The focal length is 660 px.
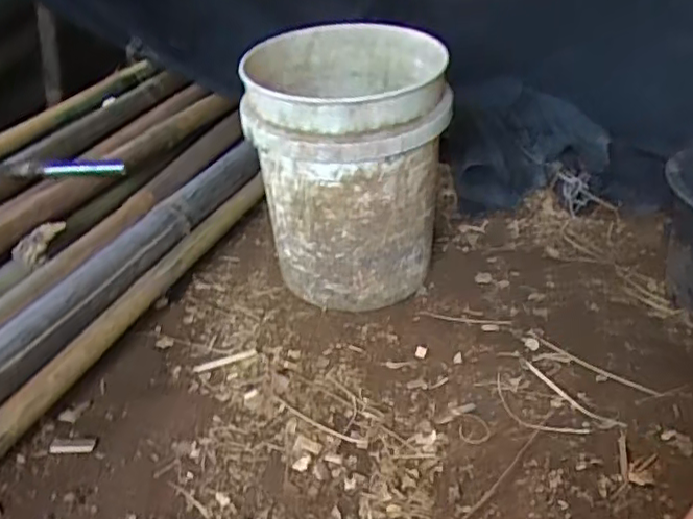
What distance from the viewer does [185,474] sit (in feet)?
2.60

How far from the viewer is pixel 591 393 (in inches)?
34.48

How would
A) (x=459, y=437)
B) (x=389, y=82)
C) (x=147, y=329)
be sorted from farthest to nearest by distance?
(x=389, y=82) → (x=147, y=329) → (x=459, y=437)

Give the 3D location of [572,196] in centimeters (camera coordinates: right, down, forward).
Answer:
(43.8, -12.2, 127.4)

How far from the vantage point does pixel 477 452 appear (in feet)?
2.65

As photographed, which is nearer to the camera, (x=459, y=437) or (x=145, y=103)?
(x=459, y=437)

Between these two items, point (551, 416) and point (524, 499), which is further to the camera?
point (551, 416)

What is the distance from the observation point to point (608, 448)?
31.43 inches

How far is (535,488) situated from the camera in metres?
0.76

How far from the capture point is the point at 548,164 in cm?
130.2

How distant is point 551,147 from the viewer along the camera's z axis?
129.2cm

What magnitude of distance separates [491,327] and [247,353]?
37.4cm

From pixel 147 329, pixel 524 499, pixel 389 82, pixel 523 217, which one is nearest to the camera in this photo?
pixel 524 499

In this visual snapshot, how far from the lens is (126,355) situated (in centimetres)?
96.3

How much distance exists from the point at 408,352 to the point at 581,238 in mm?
451

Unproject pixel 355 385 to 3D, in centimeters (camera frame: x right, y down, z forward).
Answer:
(1.2, 17.5, 91.4)

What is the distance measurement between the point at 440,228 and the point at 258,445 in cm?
58.0

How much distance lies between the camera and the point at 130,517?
741 mm

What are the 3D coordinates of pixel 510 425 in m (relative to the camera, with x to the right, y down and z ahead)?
(0.210, 0.213, 0.841)

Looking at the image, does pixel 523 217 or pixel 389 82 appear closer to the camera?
pixel 389 82

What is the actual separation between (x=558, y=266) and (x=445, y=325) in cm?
24.6

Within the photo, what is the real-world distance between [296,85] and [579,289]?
57.2 centimetres

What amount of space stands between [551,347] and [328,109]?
18.65 inches
